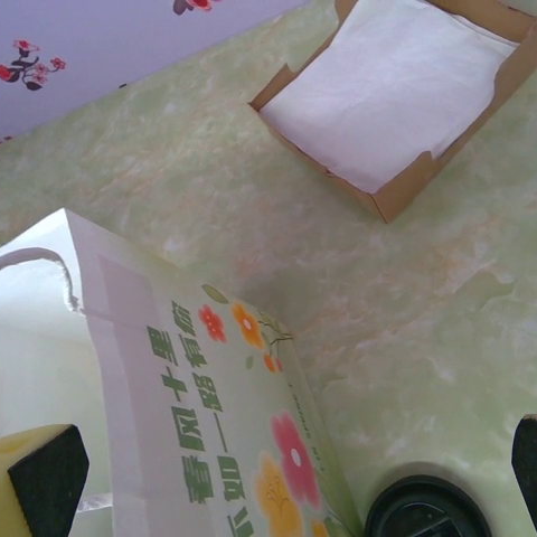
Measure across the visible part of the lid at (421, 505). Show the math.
True span ≈ 7.5 cm
Edges: (371, 505), (477, 505)
Span in pixels = 477 − 371 = 106 px
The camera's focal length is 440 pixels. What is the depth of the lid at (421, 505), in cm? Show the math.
Depth = focal length × true span ÷ span in pixels = 440 × 7.5 ÷ 106 = 31.1 cm
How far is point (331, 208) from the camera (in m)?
0.455
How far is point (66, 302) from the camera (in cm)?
17.1
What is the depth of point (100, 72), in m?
0.669
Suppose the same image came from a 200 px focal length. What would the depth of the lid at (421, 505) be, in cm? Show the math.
Depth = focal length × true span ÷ span in pixels = 200 × 7.5 ÷ 106 = 14.2 cm
